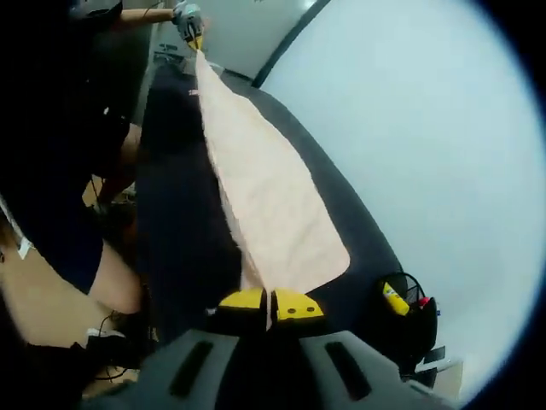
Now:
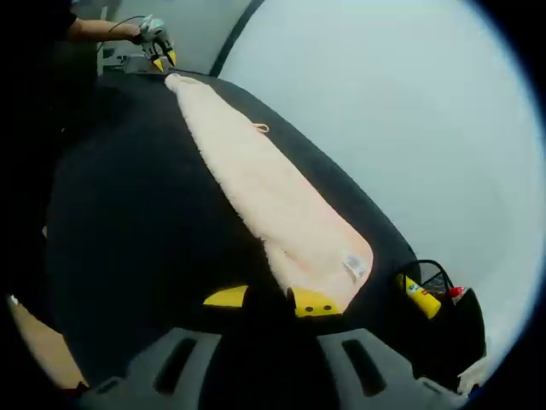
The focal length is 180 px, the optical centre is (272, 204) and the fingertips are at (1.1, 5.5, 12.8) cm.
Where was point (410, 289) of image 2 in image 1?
[387, 293]
